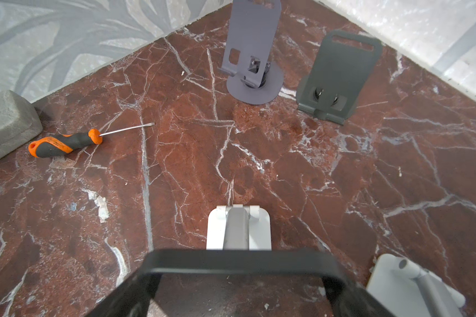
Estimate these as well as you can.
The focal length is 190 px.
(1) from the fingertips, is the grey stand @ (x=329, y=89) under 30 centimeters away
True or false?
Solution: True
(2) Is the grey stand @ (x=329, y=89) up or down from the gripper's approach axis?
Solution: up
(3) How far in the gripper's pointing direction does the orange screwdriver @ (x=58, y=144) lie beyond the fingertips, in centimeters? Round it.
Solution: 16
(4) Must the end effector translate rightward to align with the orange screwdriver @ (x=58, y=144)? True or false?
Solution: False
